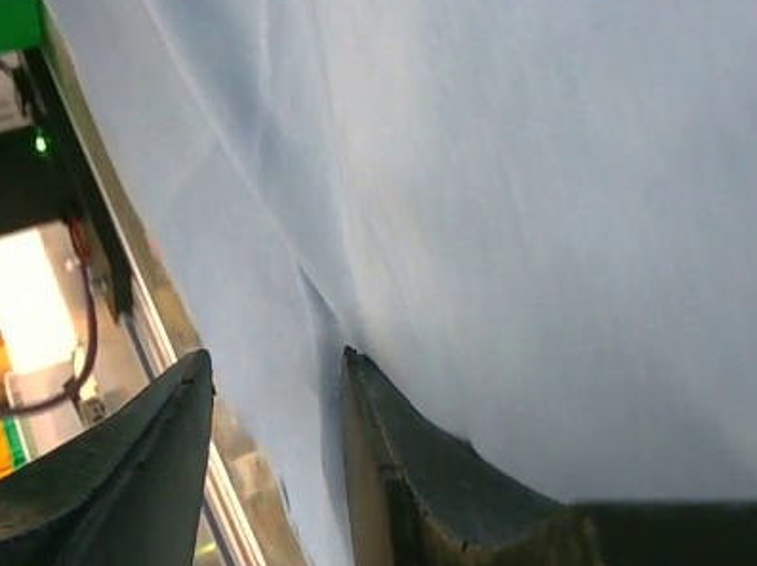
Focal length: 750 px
The gap between the jaw tips and the blue cloth at column 349, row 54 is about 6 cm.
